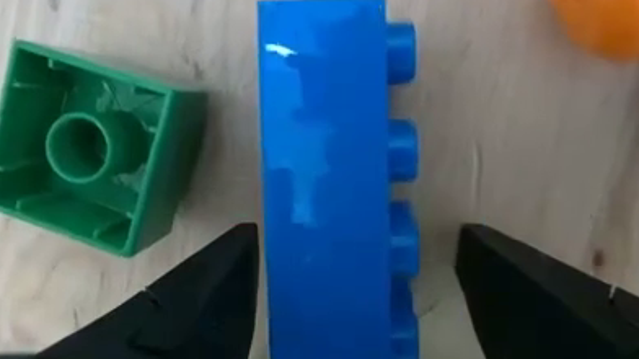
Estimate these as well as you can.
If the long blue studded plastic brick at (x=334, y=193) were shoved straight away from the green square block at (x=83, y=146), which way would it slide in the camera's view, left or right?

Right

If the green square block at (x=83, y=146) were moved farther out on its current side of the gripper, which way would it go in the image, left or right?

Left

